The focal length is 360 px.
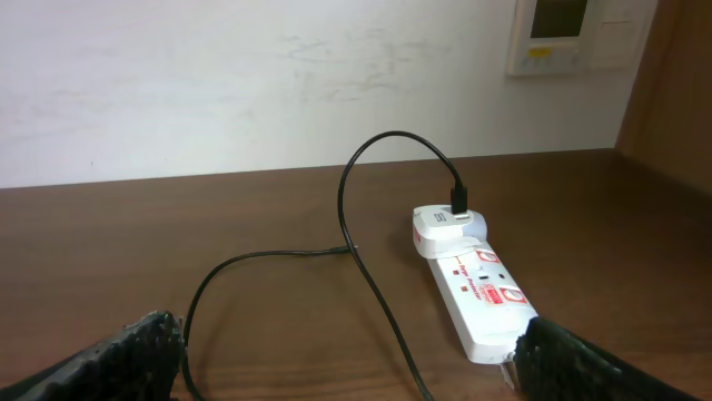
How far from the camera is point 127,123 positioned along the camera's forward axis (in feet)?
1.844

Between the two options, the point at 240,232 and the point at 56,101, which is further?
the point at 56,101

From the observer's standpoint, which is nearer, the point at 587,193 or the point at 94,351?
the point at 94,351

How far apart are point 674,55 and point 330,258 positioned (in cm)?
62.5

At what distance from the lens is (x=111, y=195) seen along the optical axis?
55.9cm

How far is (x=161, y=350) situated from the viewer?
3.40 inches

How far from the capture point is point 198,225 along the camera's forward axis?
472 mm

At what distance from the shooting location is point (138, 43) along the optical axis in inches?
20.14

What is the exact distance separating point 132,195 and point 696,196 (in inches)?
32.87

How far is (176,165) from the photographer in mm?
604

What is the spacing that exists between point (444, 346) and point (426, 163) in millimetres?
393

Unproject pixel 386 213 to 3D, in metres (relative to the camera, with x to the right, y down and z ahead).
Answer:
(0.045, 0.019, 0.489)

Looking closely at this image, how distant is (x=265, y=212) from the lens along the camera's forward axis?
50.0 centimetres

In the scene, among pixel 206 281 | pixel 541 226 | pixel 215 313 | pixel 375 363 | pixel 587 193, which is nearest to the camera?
pixel 375 363

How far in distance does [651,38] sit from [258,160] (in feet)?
2.234

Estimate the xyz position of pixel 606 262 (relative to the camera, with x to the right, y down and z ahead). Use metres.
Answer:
(0.275, 0.068, 0.387)

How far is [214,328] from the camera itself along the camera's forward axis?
320 millimetres

